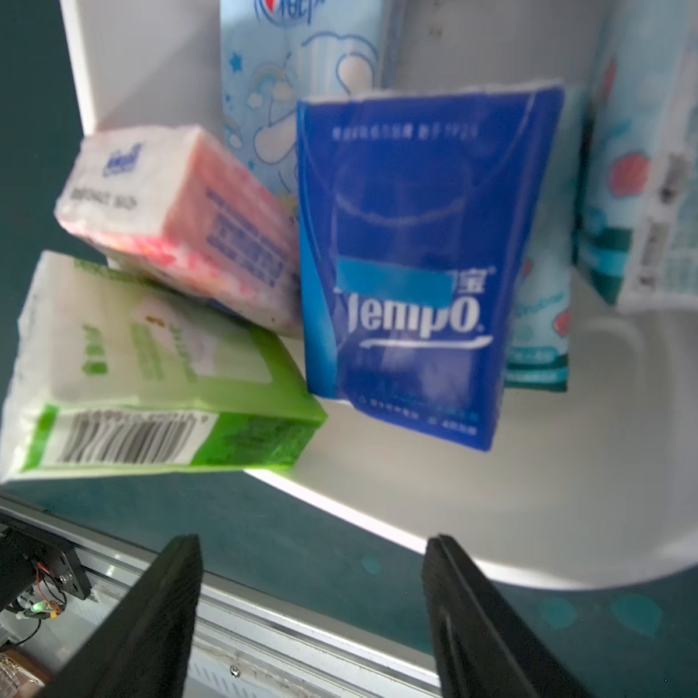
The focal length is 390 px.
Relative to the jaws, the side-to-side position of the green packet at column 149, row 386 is 3.6 centimeters to the left.
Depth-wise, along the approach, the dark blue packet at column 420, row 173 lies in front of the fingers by 2.7 centimeters.
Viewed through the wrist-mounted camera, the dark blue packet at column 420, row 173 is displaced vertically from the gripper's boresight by 8.1 centimeters up.
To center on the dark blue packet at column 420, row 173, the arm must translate right.
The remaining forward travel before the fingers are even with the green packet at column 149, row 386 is 0.9 centimeters.
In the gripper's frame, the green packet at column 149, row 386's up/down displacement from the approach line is 4.3 centimeters up.
